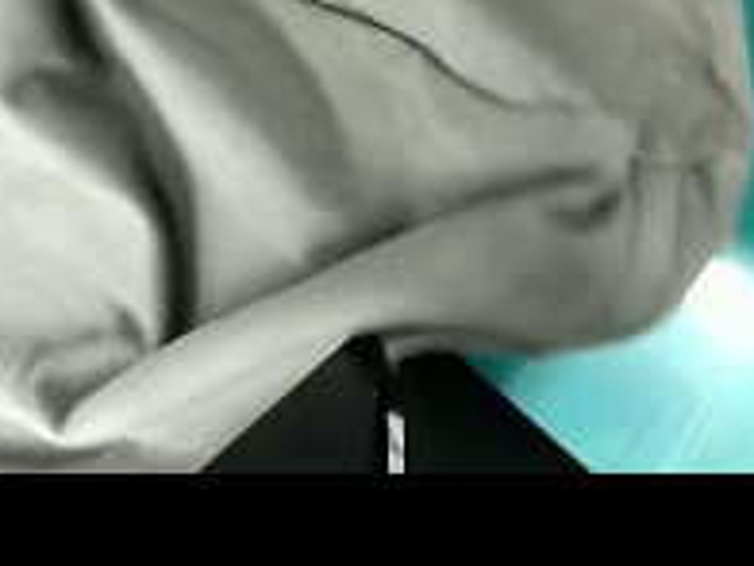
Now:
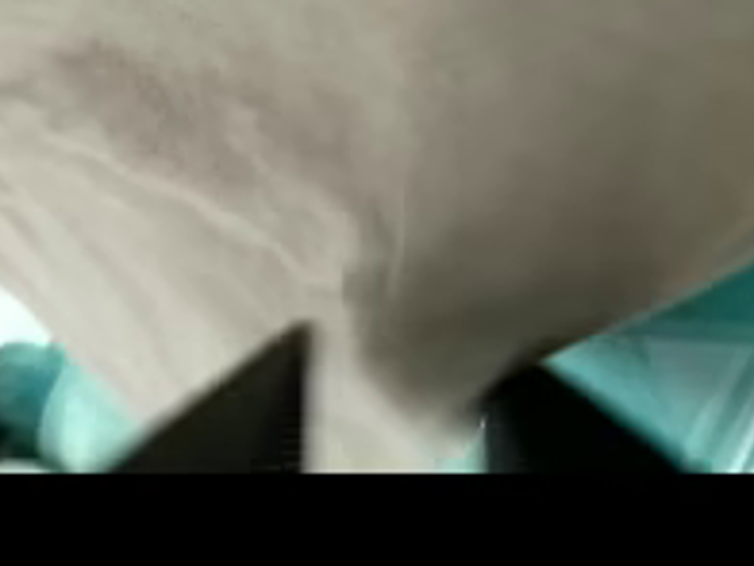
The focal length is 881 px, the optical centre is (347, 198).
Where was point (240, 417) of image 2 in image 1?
on the gripper
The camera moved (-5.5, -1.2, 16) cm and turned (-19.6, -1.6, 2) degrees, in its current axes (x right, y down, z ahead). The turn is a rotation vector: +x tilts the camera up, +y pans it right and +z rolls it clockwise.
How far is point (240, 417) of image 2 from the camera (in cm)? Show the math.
Match in image 1: it moves with the camera, so can't triangulate
Depth ≈ 14.3 cm
